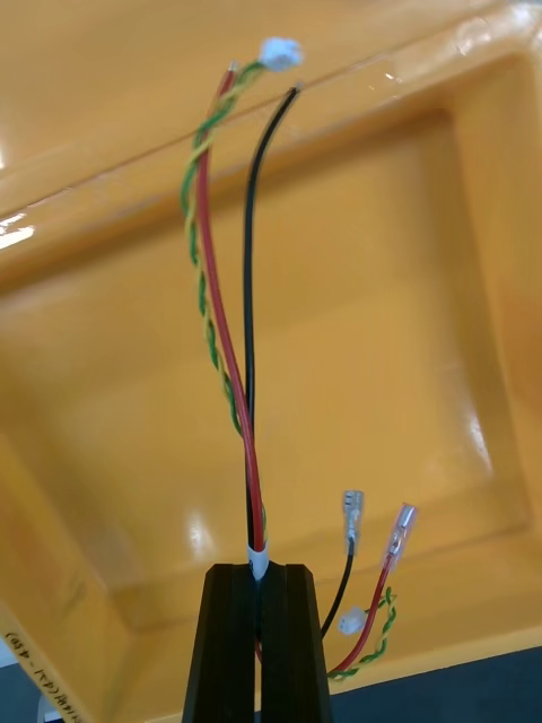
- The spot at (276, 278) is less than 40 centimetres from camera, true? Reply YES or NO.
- YES.
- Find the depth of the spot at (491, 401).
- 26.9 centimetres.
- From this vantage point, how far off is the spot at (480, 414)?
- 27.2 centimetres.
